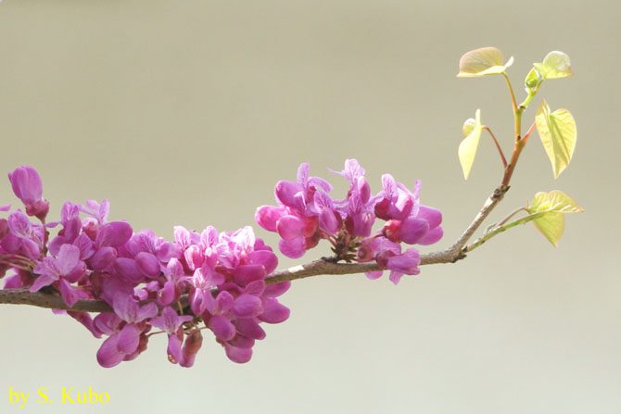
In this image, the depth of the pale green sprout at <547, 131> is roughly 14.7 inches.
In this image, the depth of the spot at pixel <224, 277> is roughly 14.2 inches.
In this image, the depth of the magenta flower at <61, 273> is roughly 13.7 inches.
In this image, the depth of the pink flower cluster at <352, 220> is roughly 14.1 inches.
In this image, the depth of the green leaf at <556, 135> is roughly 14.6 inches.
In this image, the depth of the spot at pixel <12, 244> is roughly 14.0 inches.
The spot at pixel <80, 219> lies at roughly 14.3 inches from the camera.
In camera coordinates, the spot at pixel <236, 327> has a depth of 14.2 inches.
